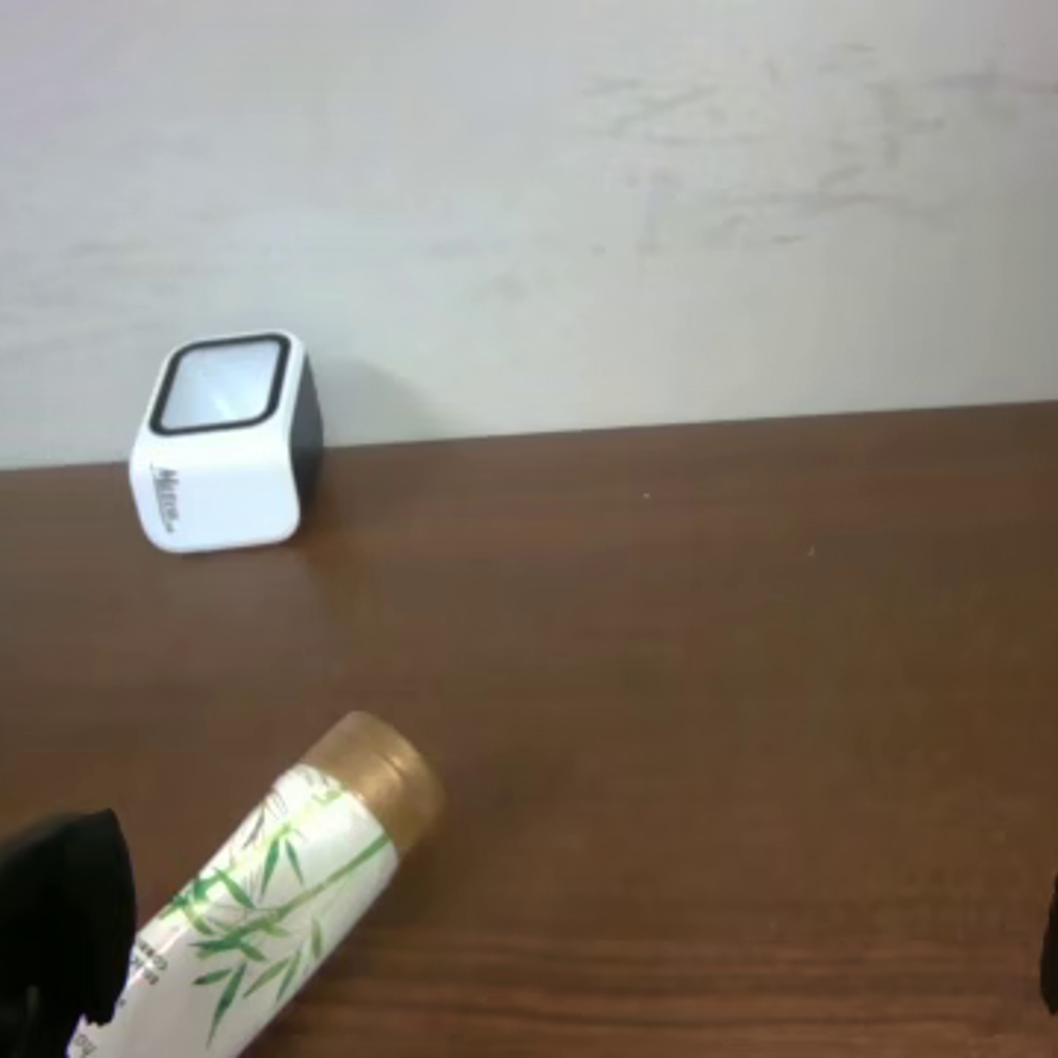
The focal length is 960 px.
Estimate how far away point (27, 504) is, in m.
0.63
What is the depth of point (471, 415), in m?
0.64
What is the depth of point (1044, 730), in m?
0.35
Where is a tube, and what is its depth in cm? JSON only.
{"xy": [251, 924], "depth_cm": 26.4}
